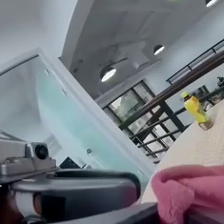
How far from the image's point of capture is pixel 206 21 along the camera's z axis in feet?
16.915

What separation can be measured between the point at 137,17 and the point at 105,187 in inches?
247.91

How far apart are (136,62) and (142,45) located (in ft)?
3.191

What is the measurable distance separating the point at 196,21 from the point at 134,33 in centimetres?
303.2

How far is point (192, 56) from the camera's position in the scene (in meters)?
6.450

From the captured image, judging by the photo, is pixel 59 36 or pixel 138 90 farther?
pixel 138 90

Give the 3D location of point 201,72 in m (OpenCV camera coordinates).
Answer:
(0.672, -0.342, 0.968)

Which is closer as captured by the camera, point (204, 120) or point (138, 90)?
point (204, 120)

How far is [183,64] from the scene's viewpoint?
275.09 inches

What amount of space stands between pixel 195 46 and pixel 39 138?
7560 mm

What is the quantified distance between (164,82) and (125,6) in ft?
16.180

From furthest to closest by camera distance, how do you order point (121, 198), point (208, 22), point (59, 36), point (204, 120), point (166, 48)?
point (166, 48), point (208, 22), point (59, 36), point (204, 120), point (121, 198)

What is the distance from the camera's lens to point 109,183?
0.358 feet

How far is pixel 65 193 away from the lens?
10.6 centimetres

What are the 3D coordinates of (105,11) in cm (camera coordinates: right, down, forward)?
(-39.7, -298.2, 415.7)

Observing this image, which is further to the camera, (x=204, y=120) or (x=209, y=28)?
(x=209, y=28)

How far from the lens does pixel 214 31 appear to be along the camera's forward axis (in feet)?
16.756

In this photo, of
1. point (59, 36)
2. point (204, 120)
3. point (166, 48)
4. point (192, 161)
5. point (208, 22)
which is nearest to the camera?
point (192, 161)

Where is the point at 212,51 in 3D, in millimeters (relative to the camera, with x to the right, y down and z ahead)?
(4484, -3084, 5481)

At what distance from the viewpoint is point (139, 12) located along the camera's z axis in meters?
4.912

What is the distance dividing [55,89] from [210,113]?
6.981 feet

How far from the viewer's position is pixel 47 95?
8.801 ft

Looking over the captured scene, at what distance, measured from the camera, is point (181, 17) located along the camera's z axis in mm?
5445
